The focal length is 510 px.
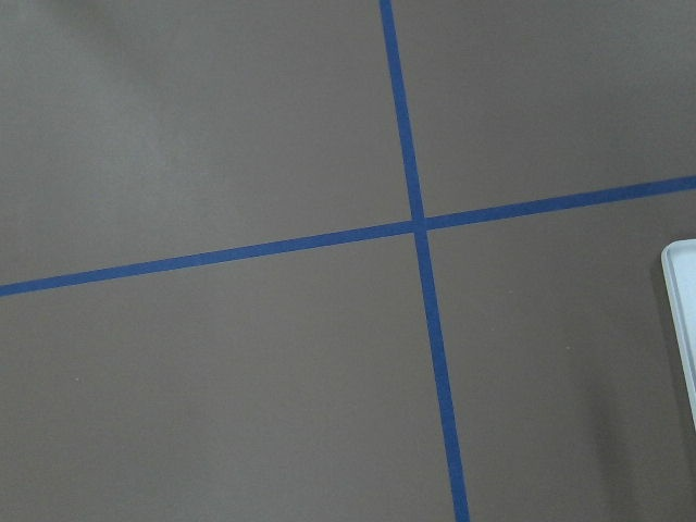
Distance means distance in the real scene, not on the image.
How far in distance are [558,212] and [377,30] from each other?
0.212 meters

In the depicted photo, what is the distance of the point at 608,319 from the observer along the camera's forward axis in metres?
0.359

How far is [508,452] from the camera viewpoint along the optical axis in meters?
0.359

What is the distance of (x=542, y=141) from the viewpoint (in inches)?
15.22

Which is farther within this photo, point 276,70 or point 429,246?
point 276,70

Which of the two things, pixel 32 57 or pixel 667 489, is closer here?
pixel 667 489

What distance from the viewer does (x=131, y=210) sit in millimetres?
446

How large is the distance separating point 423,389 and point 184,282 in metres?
0.215

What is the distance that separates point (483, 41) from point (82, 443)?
46.8 cm

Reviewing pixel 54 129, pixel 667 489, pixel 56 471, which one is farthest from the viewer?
pixel 54 129

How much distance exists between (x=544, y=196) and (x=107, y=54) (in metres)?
0.414

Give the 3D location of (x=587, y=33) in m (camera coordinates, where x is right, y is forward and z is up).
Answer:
(0.186, 0.393, 0.180)

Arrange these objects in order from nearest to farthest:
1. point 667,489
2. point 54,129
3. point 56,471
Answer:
point 667,489 → point 56,471 → point 54,129

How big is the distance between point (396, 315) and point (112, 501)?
0.906 ft

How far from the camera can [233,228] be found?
42.5 cm

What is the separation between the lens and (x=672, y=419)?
342 millimetres

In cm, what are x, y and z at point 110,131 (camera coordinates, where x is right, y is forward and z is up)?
(-21.8, 46.2, 12.2)

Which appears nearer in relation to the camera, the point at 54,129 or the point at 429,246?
the point at 429,246

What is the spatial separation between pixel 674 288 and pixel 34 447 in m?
0.520

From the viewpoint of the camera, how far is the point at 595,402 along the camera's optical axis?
35.3 centimetres

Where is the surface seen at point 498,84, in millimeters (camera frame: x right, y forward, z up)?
(119, 400, 142)

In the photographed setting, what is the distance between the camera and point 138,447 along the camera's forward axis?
0.412 meters

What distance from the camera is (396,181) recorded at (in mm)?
404
